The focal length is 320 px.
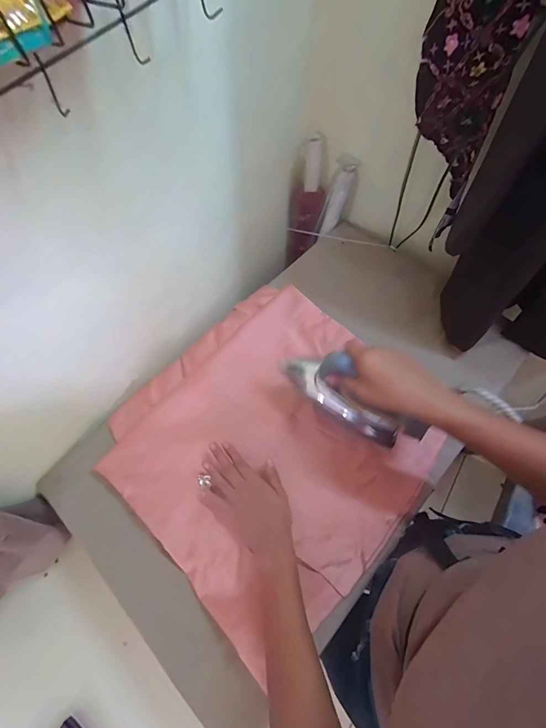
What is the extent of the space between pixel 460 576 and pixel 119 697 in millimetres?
588

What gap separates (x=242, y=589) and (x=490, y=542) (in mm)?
317

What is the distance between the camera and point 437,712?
23.8cm

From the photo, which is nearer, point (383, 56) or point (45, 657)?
point (383, 56)

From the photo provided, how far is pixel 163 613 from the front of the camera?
1.438 ft

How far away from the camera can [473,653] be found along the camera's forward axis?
265mm

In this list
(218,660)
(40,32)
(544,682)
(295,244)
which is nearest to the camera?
(40,32)

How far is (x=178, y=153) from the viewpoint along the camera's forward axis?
1.456 ft

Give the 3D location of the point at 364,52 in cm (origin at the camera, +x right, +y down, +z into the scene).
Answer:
(14.3, -48.8, 49.3)

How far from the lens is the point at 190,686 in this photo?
40.6 cm

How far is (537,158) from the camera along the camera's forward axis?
1.394 ft

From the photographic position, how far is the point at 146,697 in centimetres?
53.1

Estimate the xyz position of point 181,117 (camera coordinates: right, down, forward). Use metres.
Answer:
(-0.119, -0.322, 0.412)

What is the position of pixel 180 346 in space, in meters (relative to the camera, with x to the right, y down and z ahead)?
(-0.174, -0.034, 0.596)

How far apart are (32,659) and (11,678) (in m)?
0.03

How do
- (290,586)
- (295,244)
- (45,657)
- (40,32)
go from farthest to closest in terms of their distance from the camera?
1. (295,244)
2. (45,657)
3. (290,586)
4. (40,32)

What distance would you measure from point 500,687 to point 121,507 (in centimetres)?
49.9

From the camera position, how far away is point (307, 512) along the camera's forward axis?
1.593ft

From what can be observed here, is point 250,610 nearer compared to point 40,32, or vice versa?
point 40,32

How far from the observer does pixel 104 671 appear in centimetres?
53.8

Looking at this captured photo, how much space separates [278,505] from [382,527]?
0.521 ft

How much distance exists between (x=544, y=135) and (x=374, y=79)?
0.27 metres

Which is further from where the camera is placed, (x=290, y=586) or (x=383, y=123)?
(x=383, y=123)
